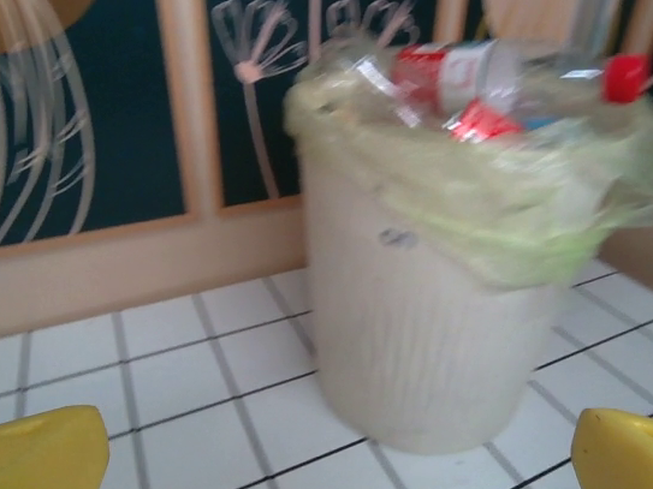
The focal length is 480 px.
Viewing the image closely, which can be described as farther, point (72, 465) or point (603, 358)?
point (603, 358)

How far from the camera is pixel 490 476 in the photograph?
41.3 cm

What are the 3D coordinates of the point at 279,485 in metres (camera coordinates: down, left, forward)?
(0.208, 0.040, 0.402)

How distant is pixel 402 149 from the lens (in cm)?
27.2

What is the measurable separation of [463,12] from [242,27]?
12.19 inches

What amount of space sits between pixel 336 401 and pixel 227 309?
8.83 inches

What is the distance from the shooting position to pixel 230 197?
24.15 inches

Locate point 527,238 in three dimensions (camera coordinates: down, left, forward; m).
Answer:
(-0.004, -0.125, 0.294)

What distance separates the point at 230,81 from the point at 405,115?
0.25 m

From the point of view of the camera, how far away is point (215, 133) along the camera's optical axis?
568mm

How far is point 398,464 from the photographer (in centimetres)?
42.2

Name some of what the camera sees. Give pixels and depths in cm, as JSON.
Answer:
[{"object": "top bottle", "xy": [492, 72], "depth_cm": 36.6}]

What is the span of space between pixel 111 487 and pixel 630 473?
1.417 feet

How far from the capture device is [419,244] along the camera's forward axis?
0.30 metres

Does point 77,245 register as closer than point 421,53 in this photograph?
No

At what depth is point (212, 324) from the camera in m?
0.58

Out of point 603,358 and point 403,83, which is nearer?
point 403,83

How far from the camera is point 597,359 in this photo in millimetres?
545
